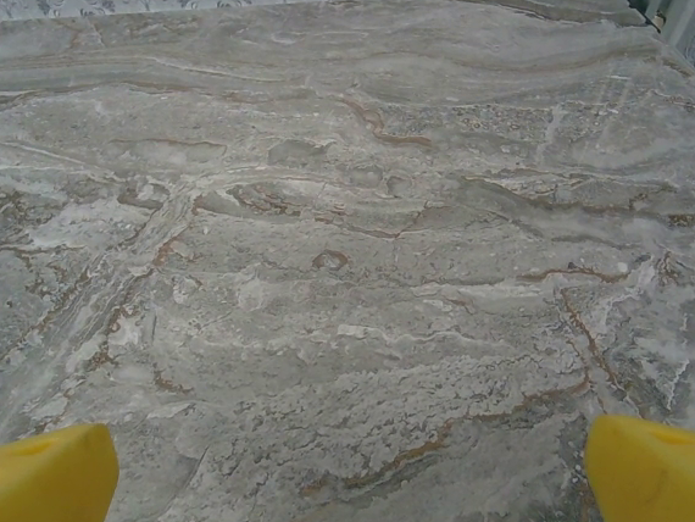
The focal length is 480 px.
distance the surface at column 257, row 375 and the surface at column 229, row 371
1.1 cm

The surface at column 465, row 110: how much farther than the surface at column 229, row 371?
10.0 cm

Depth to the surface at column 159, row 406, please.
16.8 cm

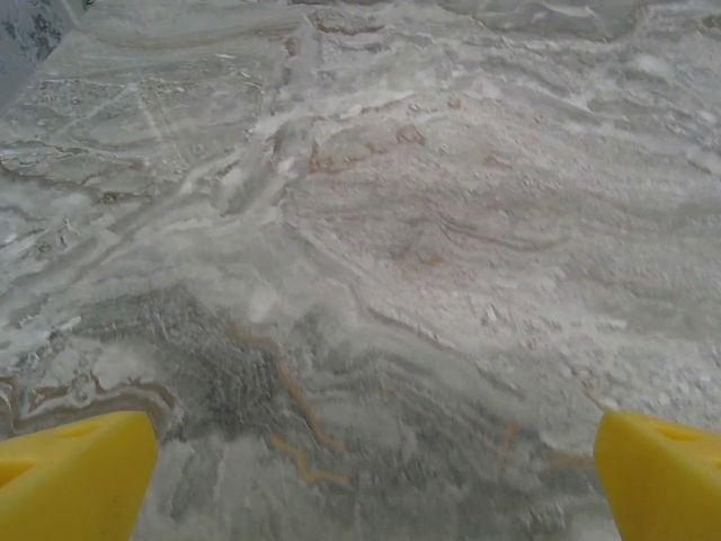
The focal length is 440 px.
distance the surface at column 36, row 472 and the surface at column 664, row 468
9.9 cm

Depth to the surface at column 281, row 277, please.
17.1 cm

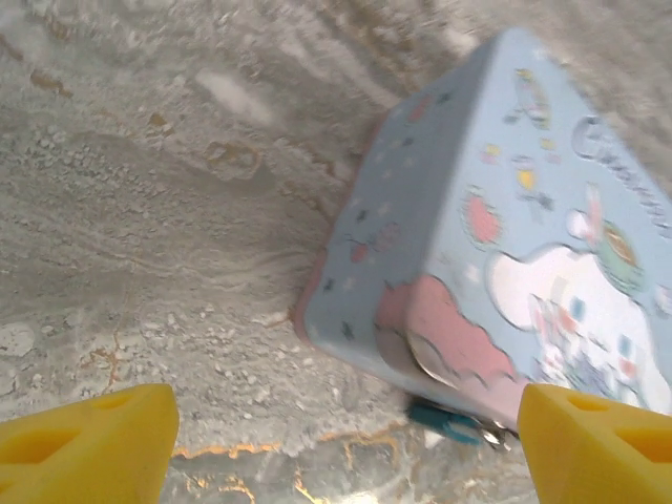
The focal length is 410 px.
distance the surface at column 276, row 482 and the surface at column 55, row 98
15.8 cm

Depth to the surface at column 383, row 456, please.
18.6 cm

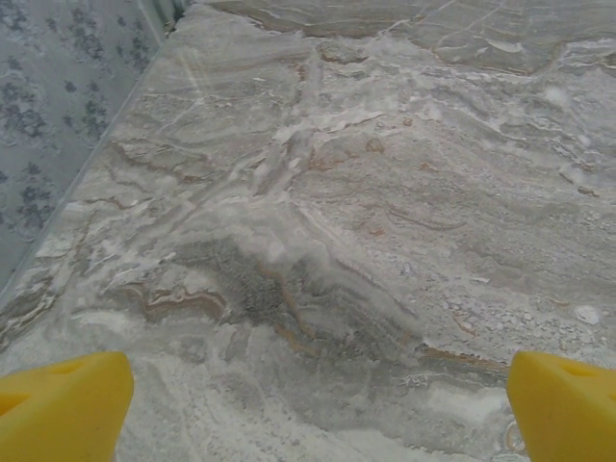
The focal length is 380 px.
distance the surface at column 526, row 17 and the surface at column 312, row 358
34.9 cm

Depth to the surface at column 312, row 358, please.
20.6 cm

